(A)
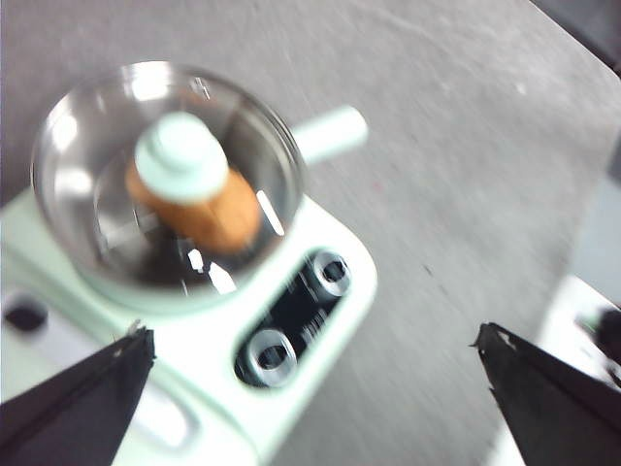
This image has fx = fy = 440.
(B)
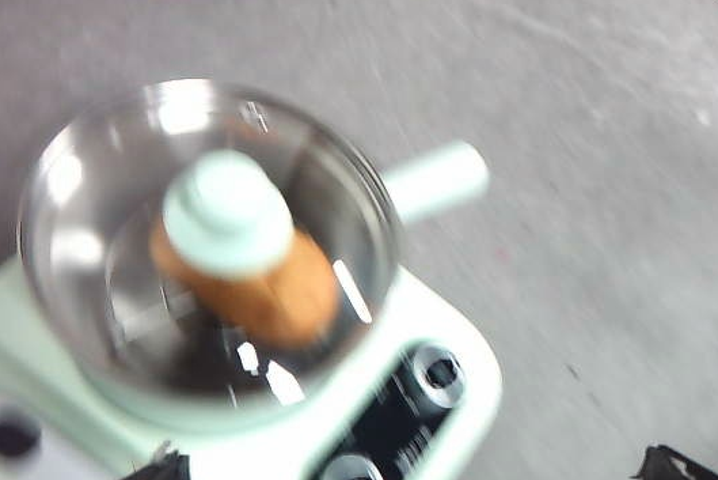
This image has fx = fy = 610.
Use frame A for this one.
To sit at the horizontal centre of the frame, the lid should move right.
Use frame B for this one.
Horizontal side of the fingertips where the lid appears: left
